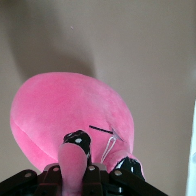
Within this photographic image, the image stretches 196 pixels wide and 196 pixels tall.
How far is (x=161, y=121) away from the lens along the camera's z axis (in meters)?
0.525

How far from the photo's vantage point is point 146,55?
0.443 meters

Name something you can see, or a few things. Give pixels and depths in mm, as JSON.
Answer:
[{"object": "toy", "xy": [71, 110], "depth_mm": 174}]

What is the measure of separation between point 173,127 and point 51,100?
480 millimetres

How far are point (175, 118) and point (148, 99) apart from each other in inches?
4.99

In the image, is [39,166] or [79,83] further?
[79,83]

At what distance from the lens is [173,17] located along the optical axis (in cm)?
42.5

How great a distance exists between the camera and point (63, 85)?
20.9 cm

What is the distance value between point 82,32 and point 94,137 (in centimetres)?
31.1

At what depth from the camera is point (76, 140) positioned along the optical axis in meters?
0.130

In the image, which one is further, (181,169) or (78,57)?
(181,169)

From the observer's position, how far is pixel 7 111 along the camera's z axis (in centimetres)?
41.3

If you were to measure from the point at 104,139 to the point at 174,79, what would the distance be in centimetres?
40.5

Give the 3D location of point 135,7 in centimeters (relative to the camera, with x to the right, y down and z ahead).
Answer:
(9.2, -22.6, 39.7)

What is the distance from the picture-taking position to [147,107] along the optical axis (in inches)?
19.56

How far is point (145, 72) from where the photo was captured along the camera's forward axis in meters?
0.459

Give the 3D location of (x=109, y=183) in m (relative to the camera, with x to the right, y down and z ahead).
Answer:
(0.008, 0.058, 0.107)

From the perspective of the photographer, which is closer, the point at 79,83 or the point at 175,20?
the point at 79,83
